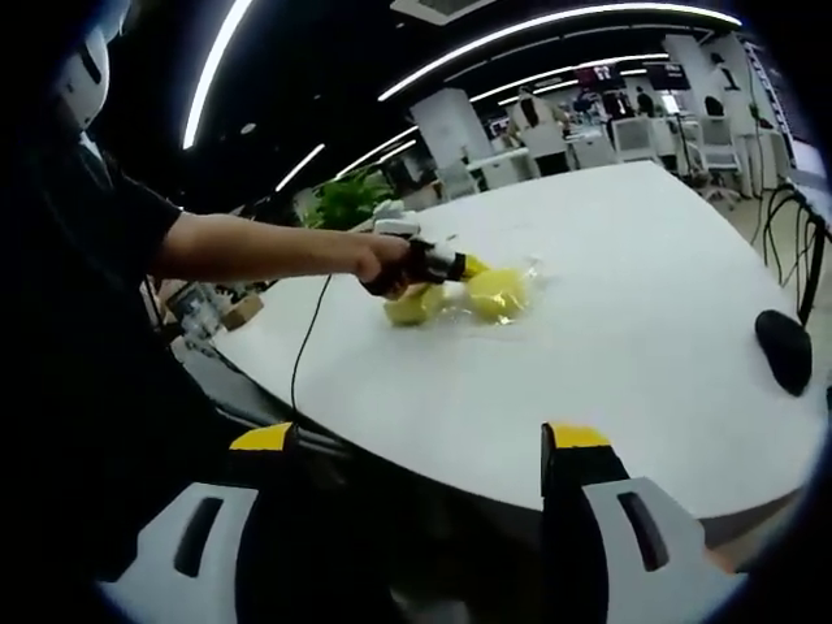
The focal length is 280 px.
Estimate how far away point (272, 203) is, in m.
4.64
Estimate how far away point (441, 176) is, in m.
3.31
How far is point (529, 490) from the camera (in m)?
0.15
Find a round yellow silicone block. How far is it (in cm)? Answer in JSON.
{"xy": [498, 295], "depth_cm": 33.6}
